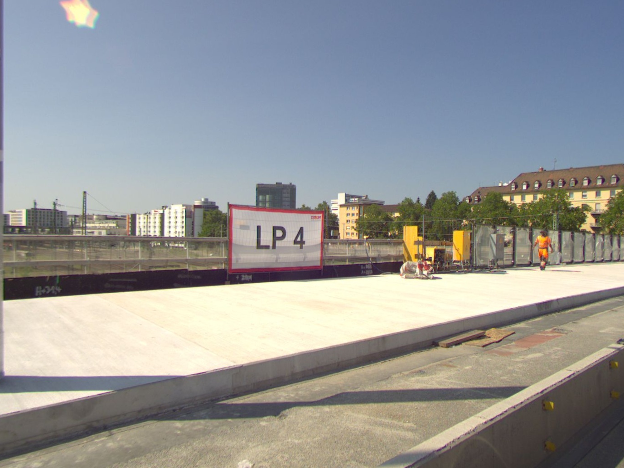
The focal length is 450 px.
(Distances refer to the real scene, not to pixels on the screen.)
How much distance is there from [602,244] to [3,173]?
33.6 m

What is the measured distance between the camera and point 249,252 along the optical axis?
12.0 m

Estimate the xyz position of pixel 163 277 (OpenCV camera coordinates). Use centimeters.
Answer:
(-351, 99, 1049)

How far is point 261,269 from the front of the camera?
1241 centimetres

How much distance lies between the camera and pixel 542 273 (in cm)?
1672

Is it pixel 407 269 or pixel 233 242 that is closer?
pixel 233 242

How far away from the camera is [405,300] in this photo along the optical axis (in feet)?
30.3

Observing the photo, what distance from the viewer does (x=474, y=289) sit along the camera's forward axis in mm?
11374

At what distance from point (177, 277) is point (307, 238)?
13.7 ft

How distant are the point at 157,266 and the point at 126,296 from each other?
2.10 m

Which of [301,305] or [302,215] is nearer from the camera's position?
[301,305]

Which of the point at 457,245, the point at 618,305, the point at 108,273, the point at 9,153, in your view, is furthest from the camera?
the point at 457,245

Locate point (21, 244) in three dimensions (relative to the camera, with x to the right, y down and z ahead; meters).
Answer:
(-5.67, 0.20, 8.54)

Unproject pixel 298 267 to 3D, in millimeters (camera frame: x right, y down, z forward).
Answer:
(-400, 967, 13259)

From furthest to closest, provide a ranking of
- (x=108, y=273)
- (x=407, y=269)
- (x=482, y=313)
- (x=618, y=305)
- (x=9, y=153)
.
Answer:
(x=407, y=269) → (x=618, y=305) → (x=108, y=273) → (x=482, y=313) → (x=9, y=153)

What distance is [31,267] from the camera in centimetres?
864

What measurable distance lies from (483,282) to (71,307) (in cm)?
1066

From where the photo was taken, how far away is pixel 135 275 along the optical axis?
32.8 feet

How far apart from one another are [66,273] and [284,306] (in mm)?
4738

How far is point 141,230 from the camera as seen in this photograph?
33.4ft

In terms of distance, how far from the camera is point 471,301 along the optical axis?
9374 mm

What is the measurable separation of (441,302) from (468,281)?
4427mm

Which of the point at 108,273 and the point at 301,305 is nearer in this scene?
the point at 301,305
